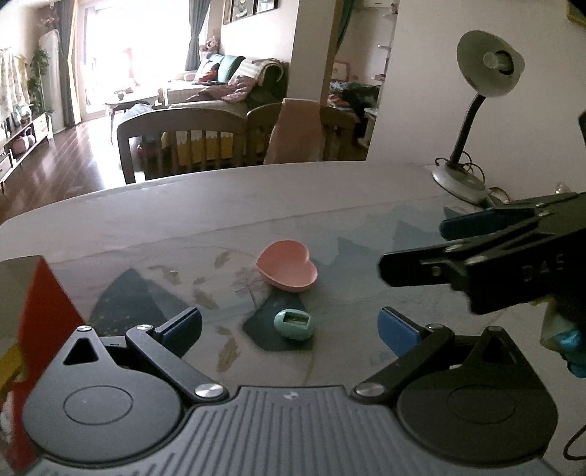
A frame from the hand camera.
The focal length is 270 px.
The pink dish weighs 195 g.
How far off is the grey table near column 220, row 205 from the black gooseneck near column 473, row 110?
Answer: 25.1 in.
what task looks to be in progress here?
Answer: Reaching for small items on a table
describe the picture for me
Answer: A black gripper is held over a light table with a pink dish, a small round pale object and a red box on it, with a desk lamp, wooden chairs and a living area behind.
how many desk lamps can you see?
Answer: Just one
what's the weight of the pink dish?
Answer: The pink dish weighs 195 g.
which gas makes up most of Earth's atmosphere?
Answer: Nitrogen makes up most of Earth's atmosphere.
